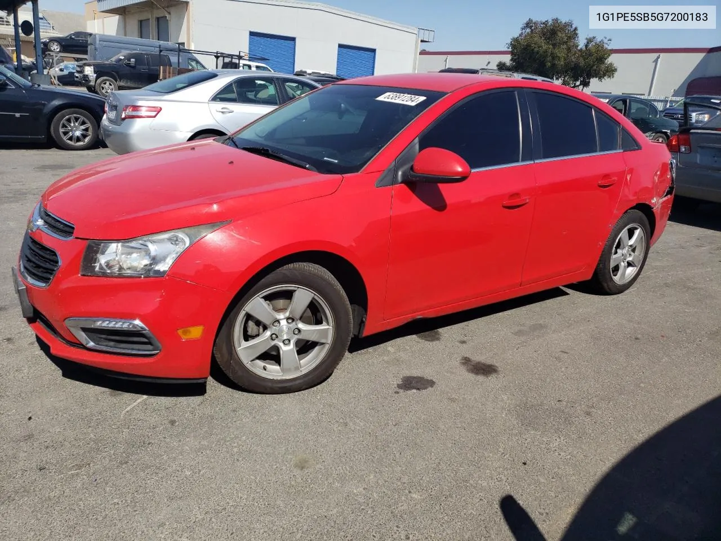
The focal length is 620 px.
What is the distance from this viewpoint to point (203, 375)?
2.94 m

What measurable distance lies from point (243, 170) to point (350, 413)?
55.5 inches

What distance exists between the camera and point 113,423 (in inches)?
113

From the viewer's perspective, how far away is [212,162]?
356cm

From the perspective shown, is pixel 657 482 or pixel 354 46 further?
pixel 354 46

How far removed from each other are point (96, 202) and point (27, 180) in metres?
5.90

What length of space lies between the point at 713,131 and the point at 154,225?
7218 mm

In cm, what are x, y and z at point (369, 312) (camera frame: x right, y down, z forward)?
(5, 23, 340)

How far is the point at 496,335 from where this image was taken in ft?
13.6

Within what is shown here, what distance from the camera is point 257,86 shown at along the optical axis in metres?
8.84

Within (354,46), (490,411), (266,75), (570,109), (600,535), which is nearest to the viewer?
(600,535)

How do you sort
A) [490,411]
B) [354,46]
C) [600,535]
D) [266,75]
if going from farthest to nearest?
[354,46] > [266,75] > [490,411] > [600,535]

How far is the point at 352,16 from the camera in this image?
3600cm

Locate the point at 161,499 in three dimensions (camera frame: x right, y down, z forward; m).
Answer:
(-0.78, 0.90, 2.42)

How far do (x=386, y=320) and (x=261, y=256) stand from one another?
3.18 ft

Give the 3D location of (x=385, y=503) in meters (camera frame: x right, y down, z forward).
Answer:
(0.10, 0.94, 2.49)

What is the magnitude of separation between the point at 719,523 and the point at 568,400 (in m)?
0.97

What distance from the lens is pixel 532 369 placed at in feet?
12.2

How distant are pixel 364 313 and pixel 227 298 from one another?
879mm

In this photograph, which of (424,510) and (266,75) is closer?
(424,510)

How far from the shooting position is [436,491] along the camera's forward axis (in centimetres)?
258

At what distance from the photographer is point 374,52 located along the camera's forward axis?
38.0 m

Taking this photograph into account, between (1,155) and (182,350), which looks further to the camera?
(1,155)
